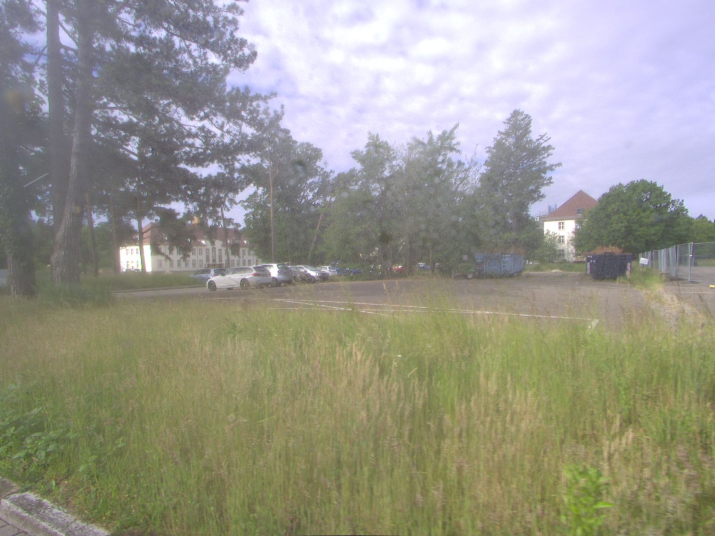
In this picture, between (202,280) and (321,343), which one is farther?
(202,280)

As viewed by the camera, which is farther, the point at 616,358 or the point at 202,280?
the point at 202,280

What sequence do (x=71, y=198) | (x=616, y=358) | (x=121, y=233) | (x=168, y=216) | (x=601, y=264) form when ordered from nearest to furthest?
1. (x=616, y=358)
2. (x=71, y=198)
3. (x=601, y=264)
4. (x=168, y=216)
5. (x=121, y=233)

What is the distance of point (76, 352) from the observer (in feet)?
16.3

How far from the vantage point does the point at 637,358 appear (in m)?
3.70

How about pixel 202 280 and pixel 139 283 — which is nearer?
pixel 139 283

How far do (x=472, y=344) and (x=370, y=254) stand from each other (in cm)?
3009

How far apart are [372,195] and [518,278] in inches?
441

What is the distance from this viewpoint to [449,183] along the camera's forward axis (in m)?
29.5

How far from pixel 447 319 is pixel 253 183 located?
16.8m

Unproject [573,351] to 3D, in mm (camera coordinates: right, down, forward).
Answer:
(2160, 808, 4412)

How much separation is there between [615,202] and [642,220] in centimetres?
462

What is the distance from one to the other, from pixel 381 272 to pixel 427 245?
3.78 metres

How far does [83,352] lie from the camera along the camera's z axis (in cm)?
431

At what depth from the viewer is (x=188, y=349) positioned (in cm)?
556

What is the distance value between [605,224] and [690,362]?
73.4m

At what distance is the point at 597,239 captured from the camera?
71088 millimetres

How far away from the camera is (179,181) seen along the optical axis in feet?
59.3

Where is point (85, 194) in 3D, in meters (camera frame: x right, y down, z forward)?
(-9.33, -2.41, 14.90)

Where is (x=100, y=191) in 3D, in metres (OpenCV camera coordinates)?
(-42.25, -12.05, 71.64)

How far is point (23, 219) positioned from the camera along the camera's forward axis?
14.3 metres

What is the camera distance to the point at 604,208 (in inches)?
2705

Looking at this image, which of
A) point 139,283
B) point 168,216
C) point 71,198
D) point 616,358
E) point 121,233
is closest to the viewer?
point 616,358
